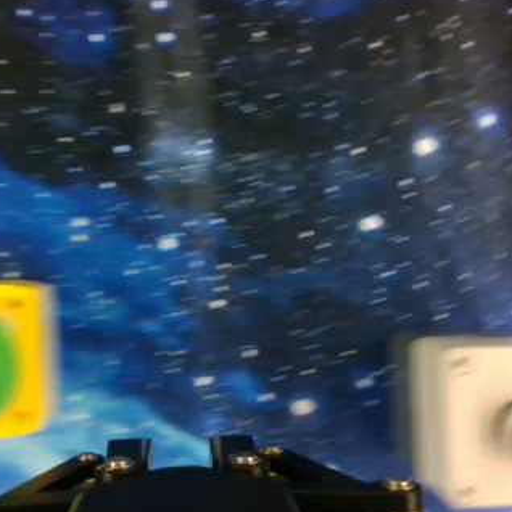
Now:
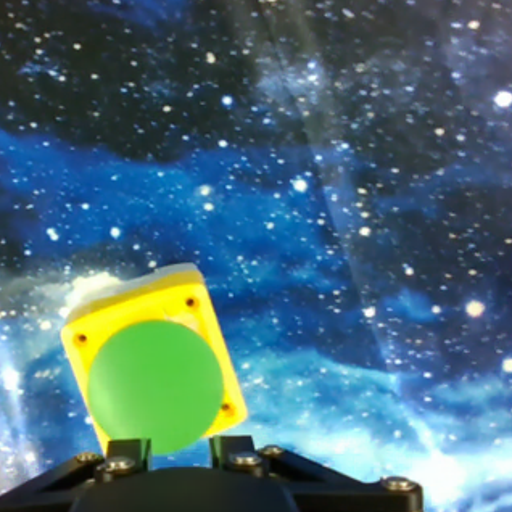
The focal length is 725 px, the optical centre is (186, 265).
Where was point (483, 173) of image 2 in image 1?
[339, 283]
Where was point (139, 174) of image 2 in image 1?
[22, 189]
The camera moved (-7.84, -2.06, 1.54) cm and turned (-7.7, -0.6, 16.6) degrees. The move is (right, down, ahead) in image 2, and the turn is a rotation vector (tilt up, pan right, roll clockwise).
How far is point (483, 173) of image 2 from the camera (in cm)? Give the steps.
Same point in image 1: (339, 283)
Lens distortion: small
With the camera's turn undone = (339, 283) rotated by (7.7, 0.6, -16.6) degrees = (333, 140)
Parallax in x = 333 - 483 = -150 px
Pixels from centre = 333 - 186 = 147 px
Depth = (focal length * move right - pixels from centre * move ahead) / parallax = (725 * (-7.84) - 147 * 1.54) / (-150) = (-5684 - 226.38) / (-150) = -5910.38 / (-150) = 39.4 cm
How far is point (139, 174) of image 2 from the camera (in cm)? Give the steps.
Same point in image 1: (22, 189)
Lens distortion: small
With the camera's turn undone = (22, 189) rotated by (7.7, 0.6, -16.6) degrees = (-2, 141)
Parallax in x = -2 - 139 = -141 px
Pixels from centre = -2 - 186 = -188 px
Depth = (focal length * move right - pixels from centre * move ahead) / parallax = (725 * (-7.84) - (-188) * 1.54) / (-141) = (-5684 - (-289.52)) / (-141) = -5394.48 / (-141) = 38.3 cm
